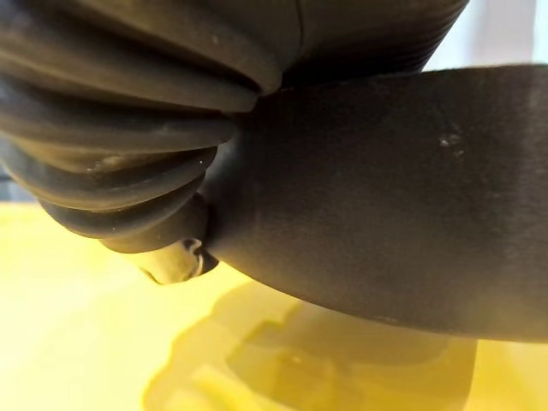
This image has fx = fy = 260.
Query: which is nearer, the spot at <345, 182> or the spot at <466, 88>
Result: The spot at <466, 88>.
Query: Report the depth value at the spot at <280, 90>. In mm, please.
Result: 75 mm.
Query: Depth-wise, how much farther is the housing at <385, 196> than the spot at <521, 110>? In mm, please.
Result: 20 mm.
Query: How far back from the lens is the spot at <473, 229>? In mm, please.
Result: 62 mm.
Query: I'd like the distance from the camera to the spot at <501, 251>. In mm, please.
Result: 60 mm.
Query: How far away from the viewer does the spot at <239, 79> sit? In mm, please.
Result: 62 mm.
